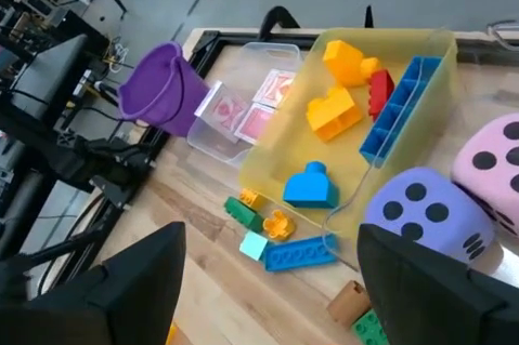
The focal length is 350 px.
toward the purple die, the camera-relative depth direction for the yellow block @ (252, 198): closer
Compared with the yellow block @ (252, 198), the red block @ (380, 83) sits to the right in the photo.
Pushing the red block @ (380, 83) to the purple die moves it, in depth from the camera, closer
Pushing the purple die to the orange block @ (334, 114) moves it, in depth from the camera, farther
